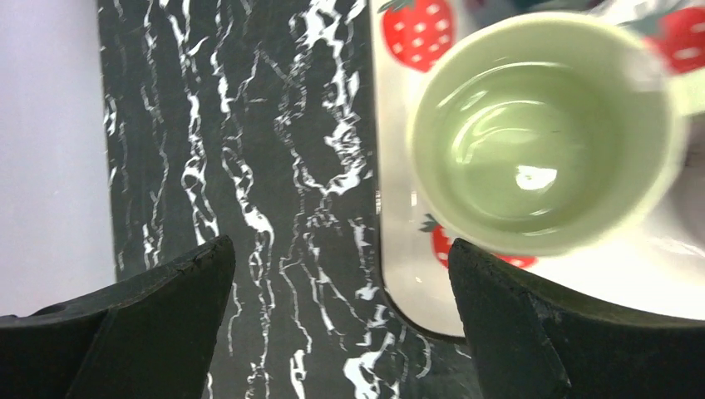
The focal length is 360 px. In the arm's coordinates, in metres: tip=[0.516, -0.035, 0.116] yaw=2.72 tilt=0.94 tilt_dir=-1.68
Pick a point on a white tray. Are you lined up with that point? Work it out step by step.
White tray: pixel (639, 270)
Where the gripper would land if lowered straight down: (394, 231)
Gap right in the picture: about 0.130 m
Gap up in the picture: about -0.018 m
Picture right, in the arm's axes = (cos(yaw), sin(yaw)) = (cos(2.72), sin(2.72)) = (-0.912, 0.409)
Picture up, in the arm's axes = (-sin(yaw), cos(yaw)) = (-0.409, -0.912)
Move = gap right * picture right + gap up * picture up = 0.130 * (-0.912, 0.409) + (-0.018) * (-0.409, -0.912) = (-0.111, 0.070) m
New position = tip + move = (0.516, -0.035) + (-0.111, 0.070) = (0.405, 0.035) m
Distance to move = sqrt((-0.111)^2 + 0.070^2) = 0.131 m
Lined up (within 0.02 m)? 0.131 >= 0.02, so no
